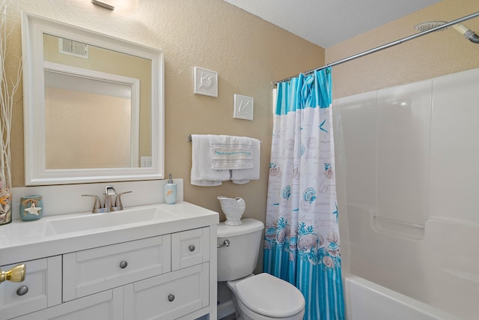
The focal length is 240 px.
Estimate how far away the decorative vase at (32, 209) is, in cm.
108.0
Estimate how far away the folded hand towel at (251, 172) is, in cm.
183.8
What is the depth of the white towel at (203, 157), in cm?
160.8
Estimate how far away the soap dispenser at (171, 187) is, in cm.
147.3
